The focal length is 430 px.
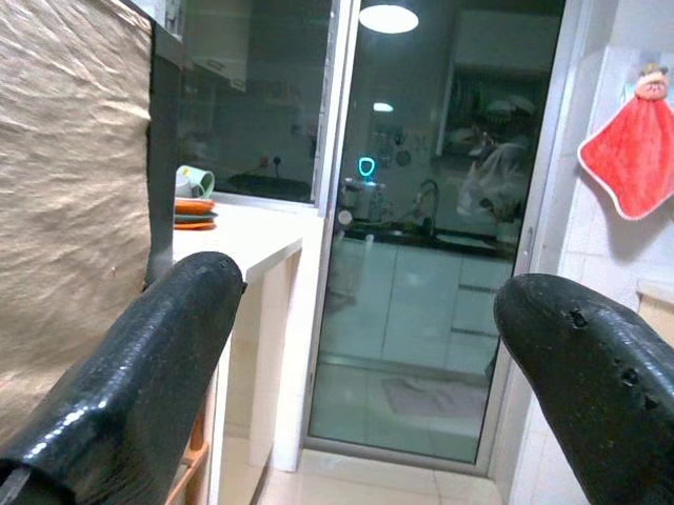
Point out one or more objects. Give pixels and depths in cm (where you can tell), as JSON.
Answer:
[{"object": "red towel", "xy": [631, 153], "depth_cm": 98.4}, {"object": "glass door", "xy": [421, 263]}]

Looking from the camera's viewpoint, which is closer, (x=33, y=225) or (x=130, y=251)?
(x=33, y=225)

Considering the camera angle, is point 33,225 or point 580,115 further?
point 580,115

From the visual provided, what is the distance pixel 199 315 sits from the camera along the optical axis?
80 mm

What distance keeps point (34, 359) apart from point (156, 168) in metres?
0.226

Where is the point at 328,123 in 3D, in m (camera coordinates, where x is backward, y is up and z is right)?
(-1.164, 0.342, -0.008)

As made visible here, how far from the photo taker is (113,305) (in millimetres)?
420

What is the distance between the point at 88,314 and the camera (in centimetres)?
38.7

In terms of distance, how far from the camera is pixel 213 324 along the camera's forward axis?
8.7 cm

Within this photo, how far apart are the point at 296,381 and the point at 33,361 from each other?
0.933 m

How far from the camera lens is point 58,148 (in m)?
0.332

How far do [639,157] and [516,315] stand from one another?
3.733ft

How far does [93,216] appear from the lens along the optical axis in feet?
1.239

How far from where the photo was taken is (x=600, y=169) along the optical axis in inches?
39.91

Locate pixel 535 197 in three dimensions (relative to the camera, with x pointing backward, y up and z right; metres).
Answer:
(-1.176, 0.142, 0.570)

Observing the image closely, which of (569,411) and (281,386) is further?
(281,386)

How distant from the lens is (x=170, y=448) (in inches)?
2.69

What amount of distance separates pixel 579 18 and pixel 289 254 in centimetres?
94.6
